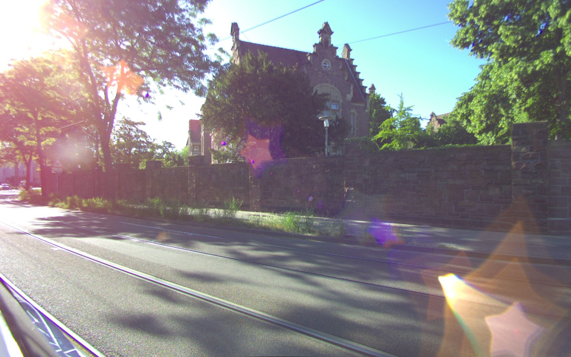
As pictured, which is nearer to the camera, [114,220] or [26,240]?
[26,240]

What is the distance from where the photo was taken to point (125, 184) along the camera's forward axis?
2164cm

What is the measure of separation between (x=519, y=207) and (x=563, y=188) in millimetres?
959

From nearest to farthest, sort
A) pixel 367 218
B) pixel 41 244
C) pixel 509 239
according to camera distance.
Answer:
pixel 509 239
pixel 41 244
pixel 367 218

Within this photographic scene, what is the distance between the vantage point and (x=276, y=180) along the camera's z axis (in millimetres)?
12778

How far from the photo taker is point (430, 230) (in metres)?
8.18

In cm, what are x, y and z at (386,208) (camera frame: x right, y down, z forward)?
(349, 98, 978)

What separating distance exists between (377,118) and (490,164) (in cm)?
5799

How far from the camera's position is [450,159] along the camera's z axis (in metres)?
8.65

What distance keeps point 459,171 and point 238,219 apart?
24.0ft

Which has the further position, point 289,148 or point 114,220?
point 289,148

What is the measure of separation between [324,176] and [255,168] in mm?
3523

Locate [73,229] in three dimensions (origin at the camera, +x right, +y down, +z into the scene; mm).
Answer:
(-7032, 1728, 10062)

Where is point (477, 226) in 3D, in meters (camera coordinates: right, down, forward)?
(5.41, 1.32, 8.17)

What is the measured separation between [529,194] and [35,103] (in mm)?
28586

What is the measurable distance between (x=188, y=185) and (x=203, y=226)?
6.97 metres

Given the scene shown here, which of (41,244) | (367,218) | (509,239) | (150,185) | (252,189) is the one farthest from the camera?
(150,185)

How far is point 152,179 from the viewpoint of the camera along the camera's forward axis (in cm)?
1922

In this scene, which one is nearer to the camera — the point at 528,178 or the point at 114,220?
the point at 528,178

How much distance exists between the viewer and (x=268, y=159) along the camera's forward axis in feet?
44.7

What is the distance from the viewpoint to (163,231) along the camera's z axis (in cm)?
1157

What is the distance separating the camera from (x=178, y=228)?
10142 mm

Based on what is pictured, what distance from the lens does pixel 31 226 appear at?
35.7ft
